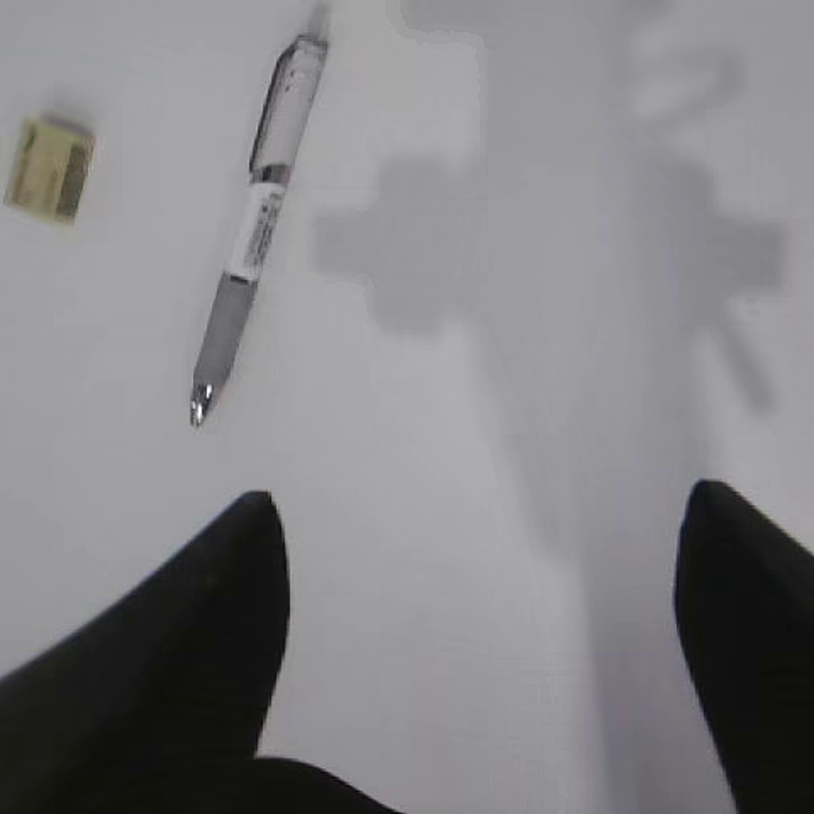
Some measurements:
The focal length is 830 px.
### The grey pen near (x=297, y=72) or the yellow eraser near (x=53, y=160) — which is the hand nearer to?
the grey pen

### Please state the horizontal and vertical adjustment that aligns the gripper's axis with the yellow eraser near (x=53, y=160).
left 14.3 cm, then up 2.2 cm

